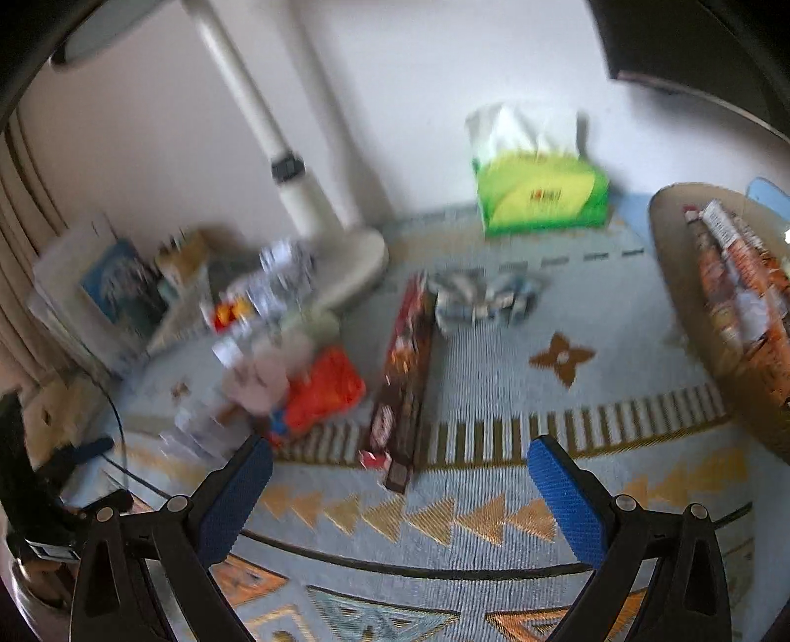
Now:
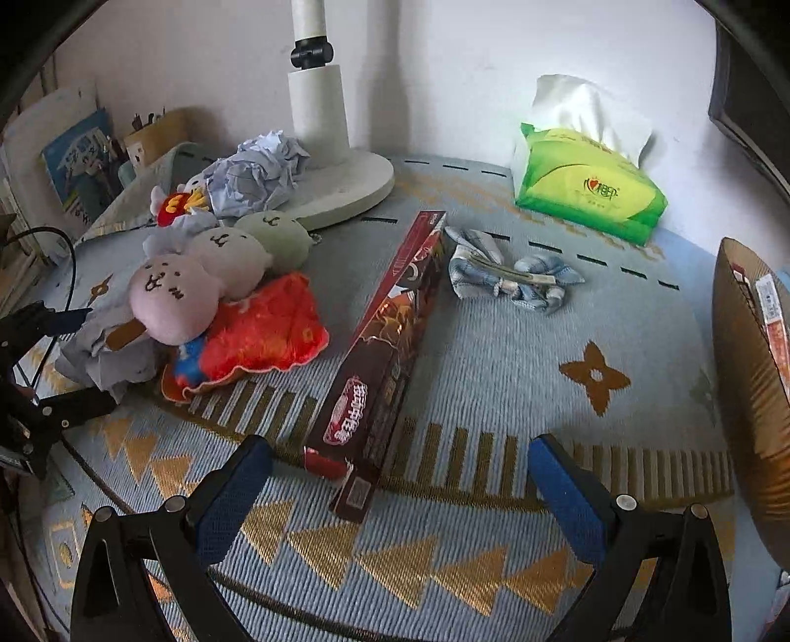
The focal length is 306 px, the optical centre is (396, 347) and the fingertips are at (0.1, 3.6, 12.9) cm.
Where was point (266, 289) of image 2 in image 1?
[317, 363]
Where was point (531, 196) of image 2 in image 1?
[494, 225]
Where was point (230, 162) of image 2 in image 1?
[261, 278]
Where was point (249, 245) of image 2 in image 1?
[297, 338]
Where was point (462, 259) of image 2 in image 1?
[443, 305]
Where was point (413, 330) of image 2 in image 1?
[417, 365]
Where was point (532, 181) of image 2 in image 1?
[490, 214]
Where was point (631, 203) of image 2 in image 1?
[576, 196]
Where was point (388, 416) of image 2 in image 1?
[410, 424]
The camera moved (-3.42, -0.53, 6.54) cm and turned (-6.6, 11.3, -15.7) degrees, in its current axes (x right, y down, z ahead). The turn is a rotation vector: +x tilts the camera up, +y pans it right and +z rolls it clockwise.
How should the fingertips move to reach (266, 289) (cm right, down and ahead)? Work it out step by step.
In image 1: (317, 363)
Lens distortion: too large to triangulate
Depth by eye ≈ 13.4 cm
Right of the camera ≈ -6.2 cm
Down from the camera ≈ -2.8 cm
Offset = (right, down, depth) - fingertips = (-6.2, -2.8, 13.4) - (0.1, 3.6, 12.9) = (-6.3, -6.4, 0.5) cm
Between the fingers? no
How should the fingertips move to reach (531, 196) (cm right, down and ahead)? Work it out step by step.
In image 1: (494, 225)
Lens distortion: too large to triangulate
Depth by eye ≈ 20.0 cm
Right of the camera ≈ 10.4 cm
Down from the camera ≈ -11.8 cm
Offset = (right, down, depth) - fingertips = (10.4, -11.8, 20.0) - (0.1, 3.6, 12.9) = (10.3, -15.4, 7.1) cm
Between the fingers? no
